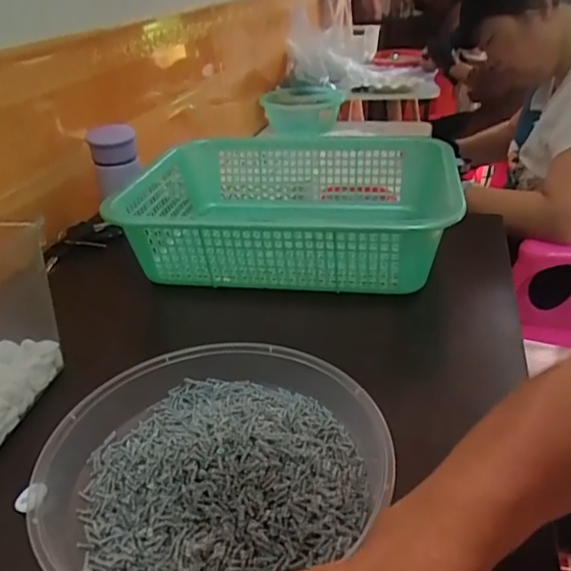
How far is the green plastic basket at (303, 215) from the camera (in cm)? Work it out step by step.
Edge pixels: (99, 213), (465, 213)
Actual size ≈ 46.2 cm
Size in pixels = 465 − 99 = 366 px
Focal length ≈ 540 px
Depth = focal length × actual size / size in pixels = 540 × 46.2 / 366 = 68.2 cm
